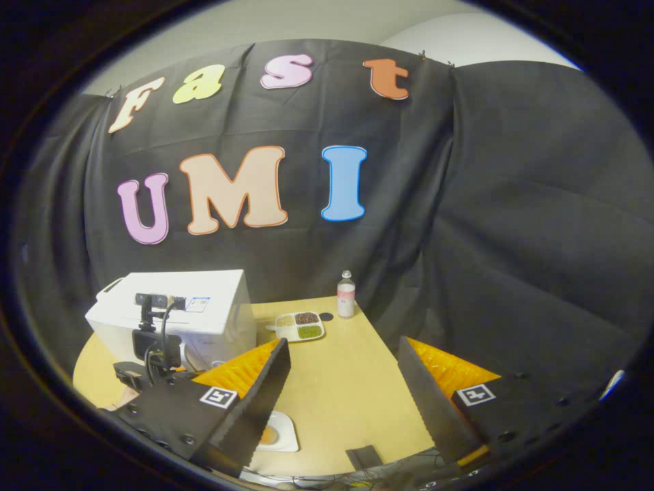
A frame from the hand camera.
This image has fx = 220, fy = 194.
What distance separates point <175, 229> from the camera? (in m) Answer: I'd say 0.651m.
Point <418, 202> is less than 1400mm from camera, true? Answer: yes
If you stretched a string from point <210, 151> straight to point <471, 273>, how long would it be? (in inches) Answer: Roughly 40.4in.
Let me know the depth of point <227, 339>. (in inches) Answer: 13.4in or so.
